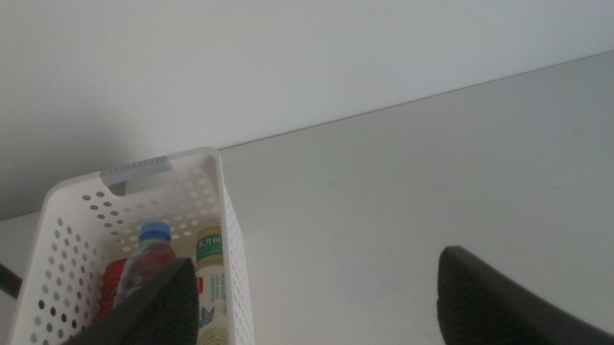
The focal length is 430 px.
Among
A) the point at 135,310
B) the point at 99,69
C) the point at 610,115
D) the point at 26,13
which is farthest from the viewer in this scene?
the point at 610,115

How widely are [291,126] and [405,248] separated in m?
0.263

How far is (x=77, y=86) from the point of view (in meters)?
0.541

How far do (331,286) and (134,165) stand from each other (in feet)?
0.834

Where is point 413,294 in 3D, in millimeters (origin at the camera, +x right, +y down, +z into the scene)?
(116, 133, 473)

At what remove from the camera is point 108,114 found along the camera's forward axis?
1.909ft

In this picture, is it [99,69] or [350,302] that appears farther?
[99,69]

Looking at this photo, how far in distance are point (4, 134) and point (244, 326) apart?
0.424 metres

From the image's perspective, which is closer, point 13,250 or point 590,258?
point 590,258

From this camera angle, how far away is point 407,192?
0.564 m

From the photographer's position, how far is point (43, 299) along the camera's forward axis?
397 mm

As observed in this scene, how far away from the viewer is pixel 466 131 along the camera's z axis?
2.029 feet

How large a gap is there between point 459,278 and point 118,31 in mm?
504

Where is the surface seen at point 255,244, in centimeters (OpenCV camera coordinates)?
(-6.5, 9.2, 55.0)

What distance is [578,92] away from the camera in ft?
2.079

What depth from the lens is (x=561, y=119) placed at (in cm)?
60.6

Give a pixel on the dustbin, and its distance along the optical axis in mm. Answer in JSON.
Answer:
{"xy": [225, 207], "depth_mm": 419}

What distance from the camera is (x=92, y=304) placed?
476 millimetres

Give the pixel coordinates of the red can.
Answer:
(116, 282)
